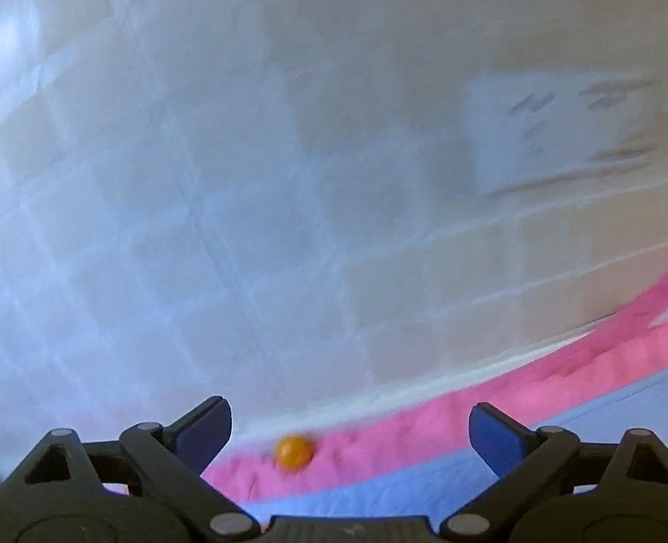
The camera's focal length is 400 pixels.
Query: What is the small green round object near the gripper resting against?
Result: It is orange, against pink material.
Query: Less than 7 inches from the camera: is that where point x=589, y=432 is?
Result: no
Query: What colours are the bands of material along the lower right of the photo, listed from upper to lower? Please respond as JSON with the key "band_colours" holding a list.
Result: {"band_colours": ["pink", "blue"]}
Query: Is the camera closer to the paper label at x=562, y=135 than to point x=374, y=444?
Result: yes
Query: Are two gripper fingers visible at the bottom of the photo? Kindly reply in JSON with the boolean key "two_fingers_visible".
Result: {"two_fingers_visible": true}
